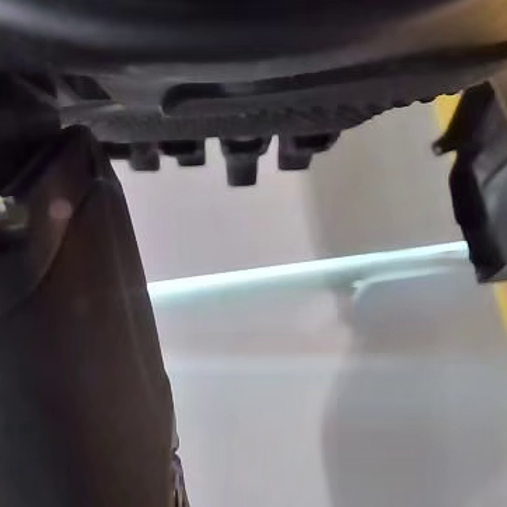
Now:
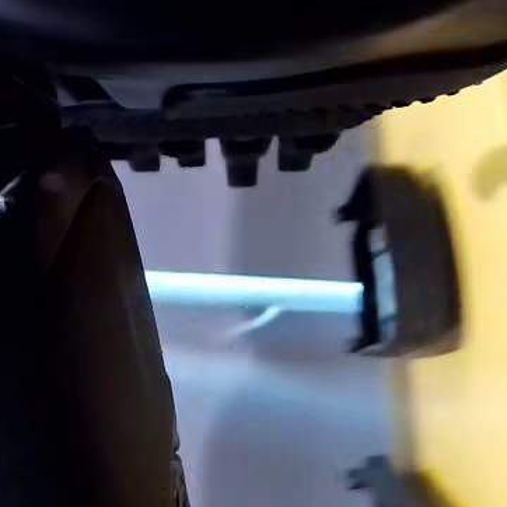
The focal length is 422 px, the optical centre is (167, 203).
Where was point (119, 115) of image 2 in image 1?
on the gripper
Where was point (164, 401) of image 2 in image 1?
on the gripper
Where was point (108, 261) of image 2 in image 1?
on the gripper
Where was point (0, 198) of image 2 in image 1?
on the gripper
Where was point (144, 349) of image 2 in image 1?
on the gripper
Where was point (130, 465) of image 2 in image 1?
on the gripper
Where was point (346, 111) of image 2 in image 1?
on the gripper
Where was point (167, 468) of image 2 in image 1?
on the gripper
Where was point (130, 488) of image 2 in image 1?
on the gripper
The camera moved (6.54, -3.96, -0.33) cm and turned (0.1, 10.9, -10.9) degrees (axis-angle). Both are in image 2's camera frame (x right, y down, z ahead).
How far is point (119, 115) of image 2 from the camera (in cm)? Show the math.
Match in image 1: it moves with the camera, so can't triangulate
Depth by eye ~ 7.3 cm
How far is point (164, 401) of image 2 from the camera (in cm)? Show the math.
Match in image 1: it moves with the camera, so can't triangulate
Depth by eye ~ 7.8 cm
